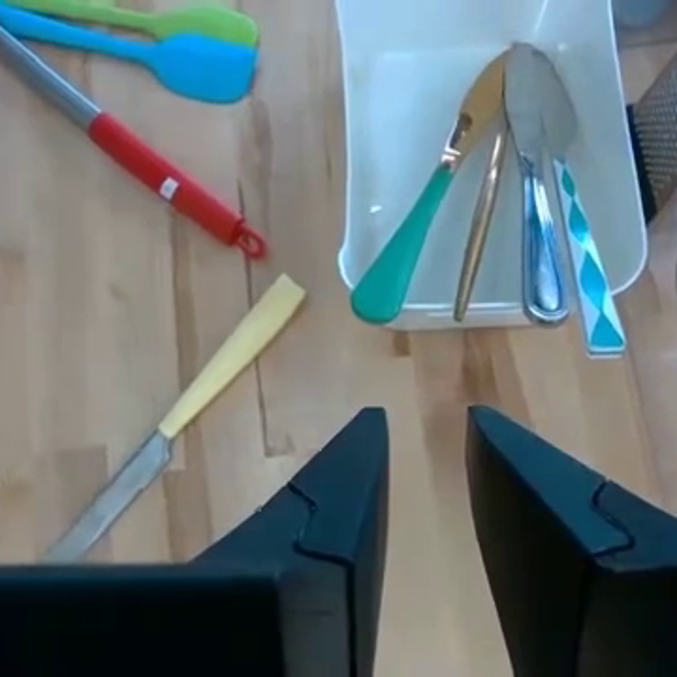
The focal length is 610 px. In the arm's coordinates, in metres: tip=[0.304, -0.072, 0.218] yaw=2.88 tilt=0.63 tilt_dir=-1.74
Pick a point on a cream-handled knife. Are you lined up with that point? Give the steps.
Cream-handled knife: at (187, 414)
Where the gripper would land if lowered vertically: (428, 479)
Gap right in the image ≈ -0.130 m
Gap up in the image ≈ 0.033 m
Image right, in the arm's axes = (cos(yaw), sin(yaw)) = (cos(2.88), sin(2.88)) = (-0.966, 0.259)
Image up, in the arm's axes = (-sin(yaw), cos(yaw)) = (-0.259, -0.966)
Move = gap right × image right + gap up × image up = -0.130 × (-0.966, 0.259) + 0.033 × (-0.259, -0.966) = (0.117, -0.066) m
Goal = tip + move = (0.304, -0.072) + (0.117, -0.066) = (0.421, -0.138) m
Length of the move = √(0.117² + (-0.066)²) = 0.134 m
Lined up (within 0.02 m)? 0.134 ≥ 0.02, so no
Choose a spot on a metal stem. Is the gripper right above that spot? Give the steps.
Metal stem: at (62, 104)
Where the gripper would land if lowered vertically: (428, 479)
Gap right in the image ≈ -0.222 m
Gap up in the image ≈ 0.226 m
Image right, in the arm's axes = (cos(yaw), sin(yaw)) = (cos(2.88), sin(2.88)) = (-0.966, 0.259)
Image up, in the arm's axes = (-sin(yaw), cos(yaw)) = (-0.259, -0.966)
Move = gap right × image right + gap up × image up = -0.222 × (-0.966, 0.259) + 0.226 × (-0.259, -0.966) = (0.156, -0.276) m
Goal = tip + move = (0.304, -0.072) + (0.156, -0.276) = (0.460, -0.348) m
Length of the move = √(0.156² + (-0.276)²) = 0.317 m
Lined up (within 0.02 m)? 0.317 ≥ 0.02, so no
